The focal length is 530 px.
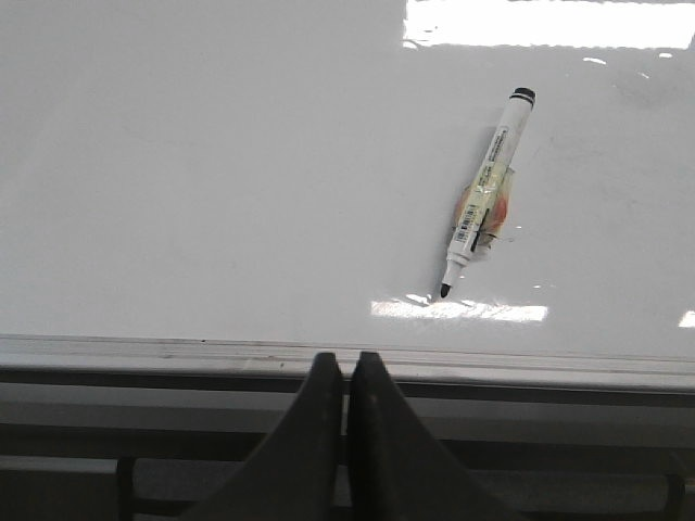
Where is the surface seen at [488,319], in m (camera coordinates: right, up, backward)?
(0.085, -0.049, -0.325)

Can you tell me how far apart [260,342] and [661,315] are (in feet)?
0.80

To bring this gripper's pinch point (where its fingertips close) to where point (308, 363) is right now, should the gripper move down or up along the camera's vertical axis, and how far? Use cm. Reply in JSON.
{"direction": "down", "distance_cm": 4.0}

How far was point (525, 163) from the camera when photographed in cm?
34.5

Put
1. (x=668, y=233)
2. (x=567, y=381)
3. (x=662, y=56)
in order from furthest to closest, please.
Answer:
1. (x=662, y=56)
2. (x=668, y=233)
3. (x=567, y=381)

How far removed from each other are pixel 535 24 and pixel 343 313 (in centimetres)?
23.4

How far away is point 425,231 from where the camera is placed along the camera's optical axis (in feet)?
1.10

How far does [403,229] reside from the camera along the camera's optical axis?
0.33 metres

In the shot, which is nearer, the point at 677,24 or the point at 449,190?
the point at 449,190

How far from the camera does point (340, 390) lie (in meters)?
0.10

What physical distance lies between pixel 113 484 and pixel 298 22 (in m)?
0.35

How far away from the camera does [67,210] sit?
33.0 centimetres

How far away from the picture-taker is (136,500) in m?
0.39

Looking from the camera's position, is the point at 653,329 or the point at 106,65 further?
the point at 106,65

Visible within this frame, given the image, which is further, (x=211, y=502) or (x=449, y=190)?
(x=449, y=190)

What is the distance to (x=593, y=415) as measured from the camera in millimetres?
332

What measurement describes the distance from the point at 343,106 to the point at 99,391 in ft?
0.75

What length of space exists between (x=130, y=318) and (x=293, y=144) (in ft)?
0.47

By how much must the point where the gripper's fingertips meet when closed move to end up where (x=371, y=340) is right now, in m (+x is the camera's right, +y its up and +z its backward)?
(0.015, -0.028, -0.205)

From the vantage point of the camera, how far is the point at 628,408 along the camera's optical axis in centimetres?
32.6

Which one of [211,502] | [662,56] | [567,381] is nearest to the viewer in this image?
[211,502]

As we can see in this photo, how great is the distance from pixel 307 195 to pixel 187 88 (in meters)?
0.11

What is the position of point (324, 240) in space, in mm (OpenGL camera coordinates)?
(-15, -1, -331)

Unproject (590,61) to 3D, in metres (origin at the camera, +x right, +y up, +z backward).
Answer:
(0.161, 0.119, -0.361)

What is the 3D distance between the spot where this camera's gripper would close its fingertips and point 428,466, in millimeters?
45

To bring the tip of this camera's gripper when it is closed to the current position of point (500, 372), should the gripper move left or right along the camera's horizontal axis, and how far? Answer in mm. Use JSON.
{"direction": "right", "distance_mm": 90}

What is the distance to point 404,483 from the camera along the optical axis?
2.69 inches
